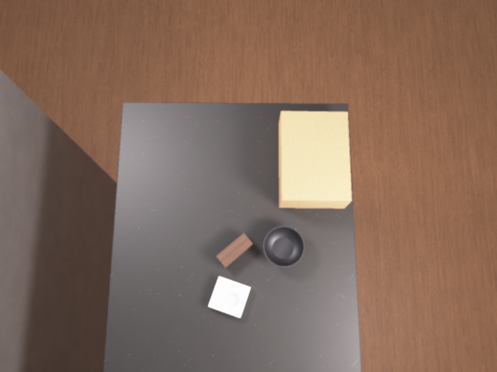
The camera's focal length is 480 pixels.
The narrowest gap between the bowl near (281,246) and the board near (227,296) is 7 cm.
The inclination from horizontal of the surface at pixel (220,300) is 0°.
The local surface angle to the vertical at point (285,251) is 90°.
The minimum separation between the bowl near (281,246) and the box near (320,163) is 5 cm.
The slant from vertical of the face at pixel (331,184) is 90°.
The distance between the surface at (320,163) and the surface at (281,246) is 21 cm.
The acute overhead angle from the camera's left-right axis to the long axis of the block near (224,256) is 40°.
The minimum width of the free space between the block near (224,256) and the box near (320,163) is 10 cm.
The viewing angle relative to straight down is 14°.
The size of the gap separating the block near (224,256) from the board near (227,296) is 2 cm.
